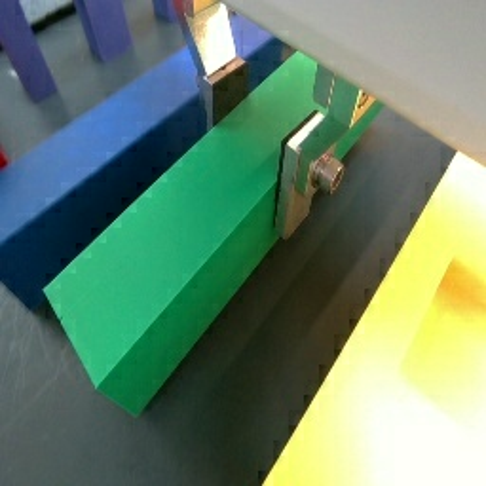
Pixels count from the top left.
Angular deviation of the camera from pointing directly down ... 36 deg
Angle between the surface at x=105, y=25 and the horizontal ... 89 deg
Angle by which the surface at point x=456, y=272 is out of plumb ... 16 deg
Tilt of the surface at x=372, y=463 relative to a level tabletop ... 1 deg
